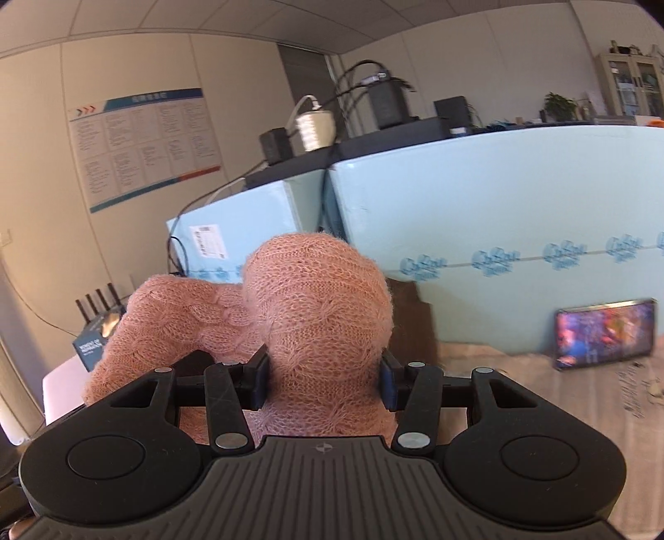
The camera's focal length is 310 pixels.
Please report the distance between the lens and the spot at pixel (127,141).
1.70 m

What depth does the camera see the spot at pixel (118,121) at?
1.61 m

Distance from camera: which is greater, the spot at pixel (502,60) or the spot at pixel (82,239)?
The spot at pixel (502,60)

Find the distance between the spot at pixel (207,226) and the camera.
0.58 m

